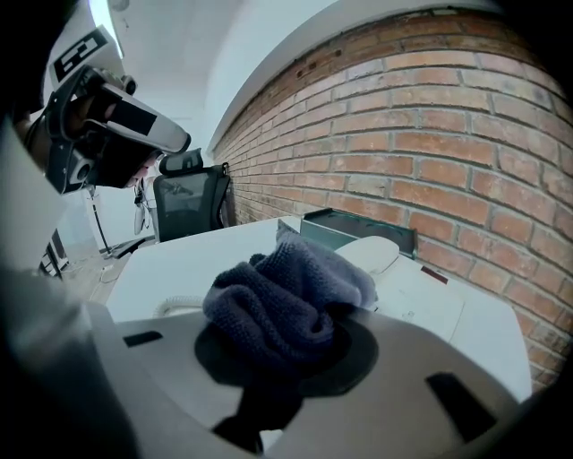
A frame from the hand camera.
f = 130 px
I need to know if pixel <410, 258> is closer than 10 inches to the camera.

Yes.

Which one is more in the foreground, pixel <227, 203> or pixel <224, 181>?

Pixel <224, 181>.

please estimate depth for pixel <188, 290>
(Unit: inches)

7.4 inches.

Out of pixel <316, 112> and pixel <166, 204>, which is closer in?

Pixel <316, 112>.

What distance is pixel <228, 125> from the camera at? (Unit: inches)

40.5 inches.

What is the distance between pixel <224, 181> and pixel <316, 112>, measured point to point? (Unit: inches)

46.3 inches.

